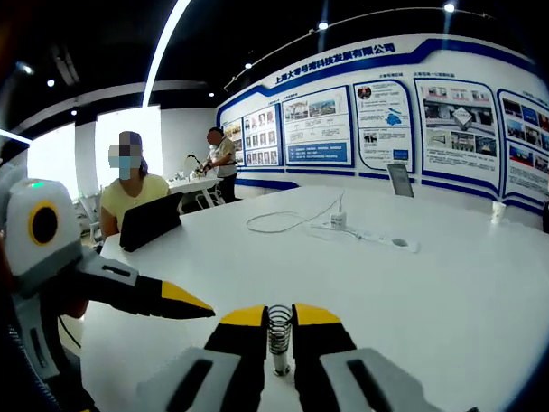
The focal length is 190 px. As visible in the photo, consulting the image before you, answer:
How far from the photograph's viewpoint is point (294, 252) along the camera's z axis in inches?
14.54

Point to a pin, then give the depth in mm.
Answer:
(279,361), 116 mm

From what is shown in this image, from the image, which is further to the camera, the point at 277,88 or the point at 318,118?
the point at 277,88

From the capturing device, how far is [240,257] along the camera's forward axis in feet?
1.188

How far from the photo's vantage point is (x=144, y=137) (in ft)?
11.533

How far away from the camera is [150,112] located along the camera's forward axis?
3472 mm

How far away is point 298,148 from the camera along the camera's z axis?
2779mm

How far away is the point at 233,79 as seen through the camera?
131.82 inches

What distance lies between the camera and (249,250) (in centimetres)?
38.9

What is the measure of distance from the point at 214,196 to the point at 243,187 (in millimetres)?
1865

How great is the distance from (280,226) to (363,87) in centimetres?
218.5

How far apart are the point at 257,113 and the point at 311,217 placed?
10.755ft

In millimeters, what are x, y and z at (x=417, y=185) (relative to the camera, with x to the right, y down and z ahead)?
(1517, -238, 1596)

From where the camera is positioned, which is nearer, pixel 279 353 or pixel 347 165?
pixel 279 353

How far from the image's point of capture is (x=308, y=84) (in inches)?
91.19

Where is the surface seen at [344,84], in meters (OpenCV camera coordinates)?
(0.863, -1.550, 1.924)

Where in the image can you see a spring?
[279, 332]

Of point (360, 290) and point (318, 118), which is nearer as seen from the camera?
point (360, 290)

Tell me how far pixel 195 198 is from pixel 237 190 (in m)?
2.216
